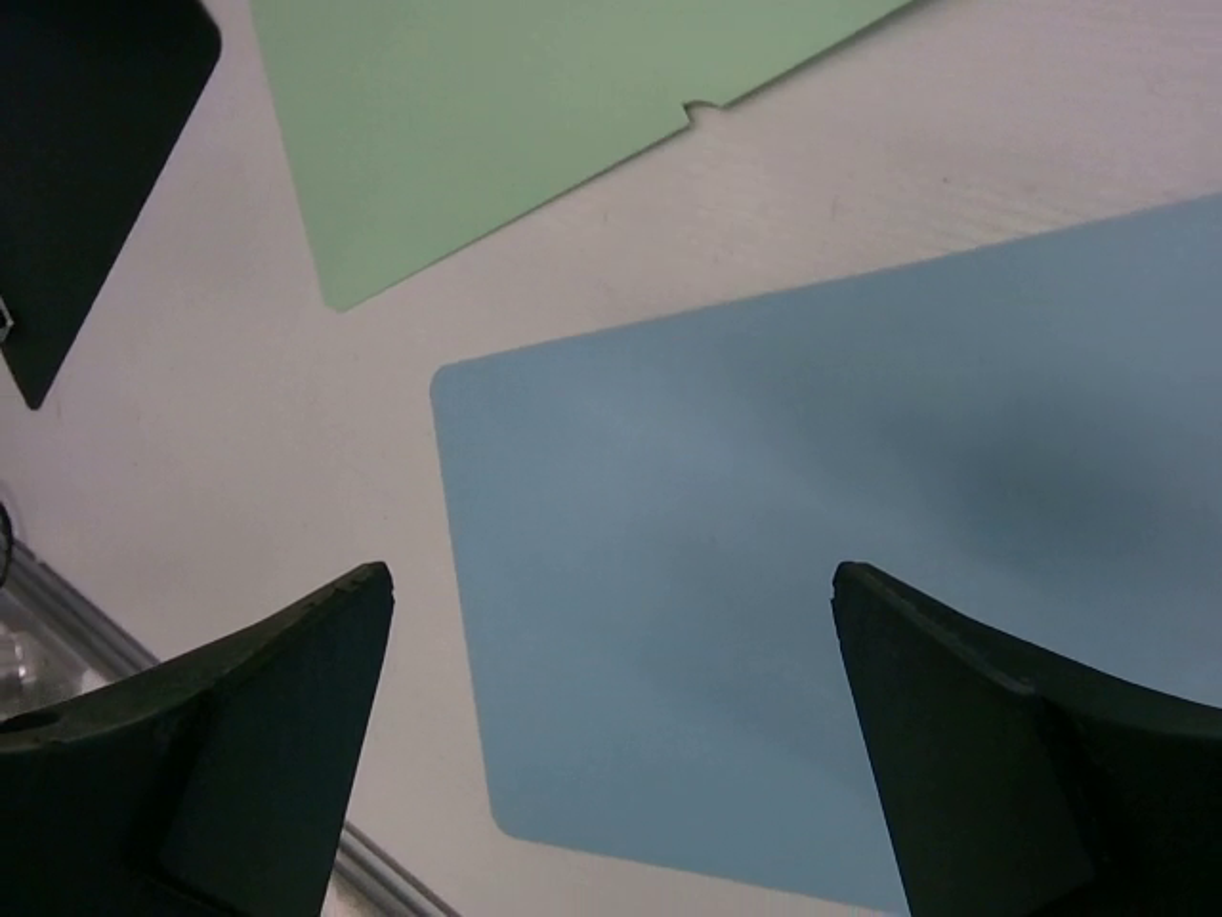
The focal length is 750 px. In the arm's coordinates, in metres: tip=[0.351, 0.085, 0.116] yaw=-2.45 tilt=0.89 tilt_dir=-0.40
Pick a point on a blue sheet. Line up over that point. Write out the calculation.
Blue sheet: pixel (986, 425)
Going straight down, the gripper lands at: (798, 503)
Offset right in the image ≈ 0.059 m
Offset up in the image ≈ 0.028 m
Image right, in the arm's axes = (cos(yaw), sin(yaw)) = (cos(-2.45), sin(-2.45)) = (-0.770, -0.638)
Image up, in the arm's axes = (-sin(yaw), cos(yaw)) = (0.638, -0.770)
Move = offset right × image right + offset up × image up = 0.059 × (-0.770, -0.638) + 0.028 × (0.638, -0.770) = (-0.028, -0.059) m
Goal = tip + move = (0.351, 0.085) + (-0.028, -0.059) = (0.323, 0.026) m
Distance to move = √((-0.028)² + (-0.059)²) = 0.065 m
Lined up already (within 0.02 m)? 0.065 ≥ 0.02, so no
